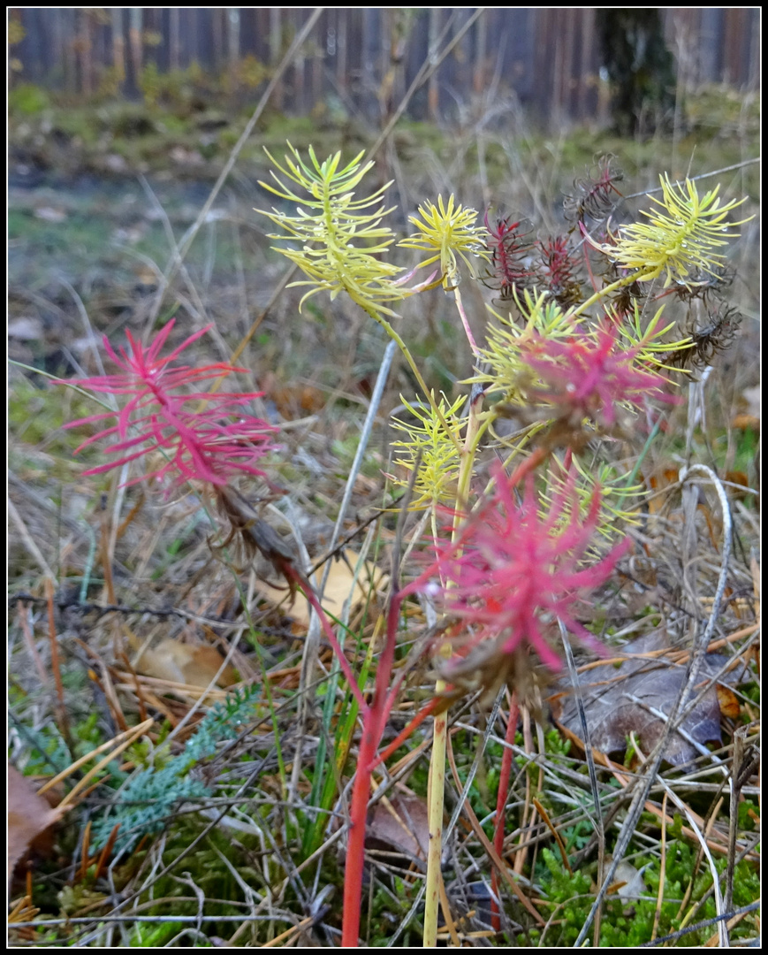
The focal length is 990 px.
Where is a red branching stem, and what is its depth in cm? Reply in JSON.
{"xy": [500, 809], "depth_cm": 33.6}
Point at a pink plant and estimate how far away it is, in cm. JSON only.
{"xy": [520, 570], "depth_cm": 20.9}
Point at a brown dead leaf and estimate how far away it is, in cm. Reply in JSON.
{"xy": [642, 703], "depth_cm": 43.6}
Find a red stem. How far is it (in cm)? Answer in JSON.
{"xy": [364, 779], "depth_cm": 25.3}
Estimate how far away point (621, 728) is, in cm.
44.4
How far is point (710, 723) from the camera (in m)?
0.435
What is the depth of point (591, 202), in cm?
30.9
